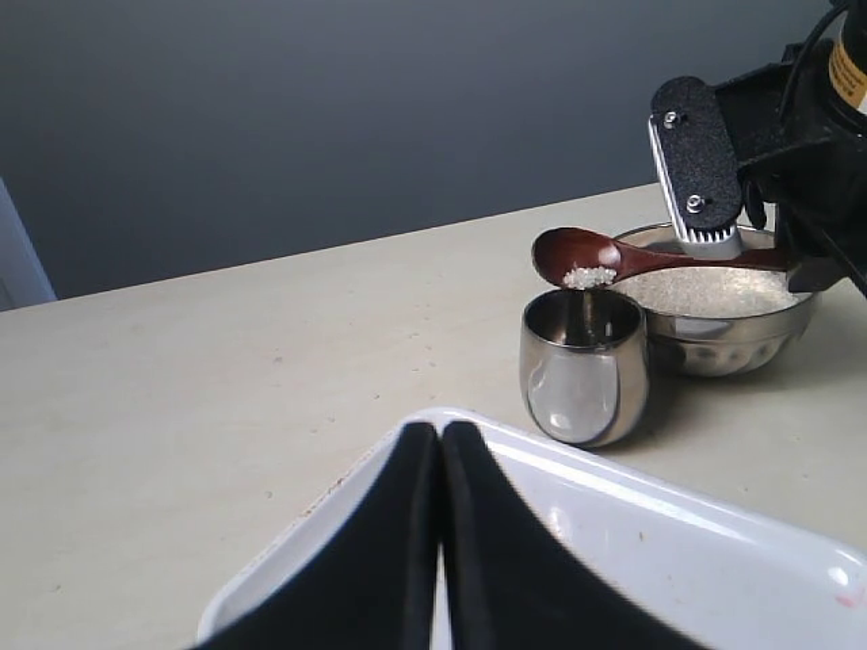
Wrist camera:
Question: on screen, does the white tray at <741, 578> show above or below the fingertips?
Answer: The white tray at <741, 578> appears below the fingertips in the image.

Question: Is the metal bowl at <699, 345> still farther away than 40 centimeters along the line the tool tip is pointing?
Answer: nope

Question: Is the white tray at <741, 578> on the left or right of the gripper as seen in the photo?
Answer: Right, I think.

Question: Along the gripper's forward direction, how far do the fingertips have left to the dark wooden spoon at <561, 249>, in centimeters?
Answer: About 33 centimeters along the axis.

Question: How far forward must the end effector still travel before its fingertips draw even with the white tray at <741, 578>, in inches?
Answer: 6 inches ahead.

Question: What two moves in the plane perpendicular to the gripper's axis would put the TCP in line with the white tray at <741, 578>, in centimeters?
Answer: Move the gripper 14 centimeters to the right and 16 centimeters down.

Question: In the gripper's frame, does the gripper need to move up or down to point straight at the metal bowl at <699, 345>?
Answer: Go down.

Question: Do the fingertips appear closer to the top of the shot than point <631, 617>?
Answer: Yep.

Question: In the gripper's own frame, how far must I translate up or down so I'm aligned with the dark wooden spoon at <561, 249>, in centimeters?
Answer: Shift 6 centimeters down.

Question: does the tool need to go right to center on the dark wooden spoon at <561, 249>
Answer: yep

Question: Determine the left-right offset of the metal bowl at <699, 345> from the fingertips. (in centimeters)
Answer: Best guess: 16 centimeters to the right.

